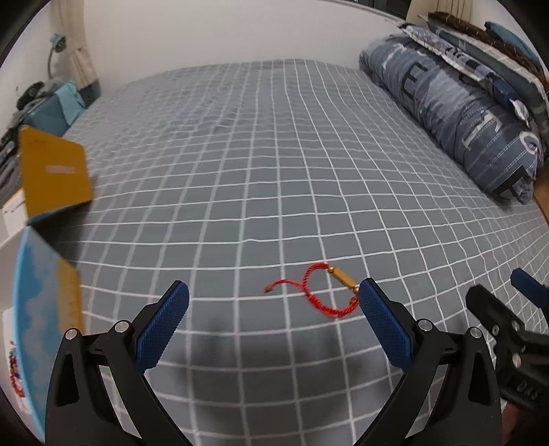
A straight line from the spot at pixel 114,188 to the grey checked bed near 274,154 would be 325 millimetres long.
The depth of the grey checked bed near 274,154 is 386 millimetres.
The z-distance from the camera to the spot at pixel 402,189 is 331 millimetres.
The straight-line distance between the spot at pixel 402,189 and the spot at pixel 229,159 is 325 millimetres.
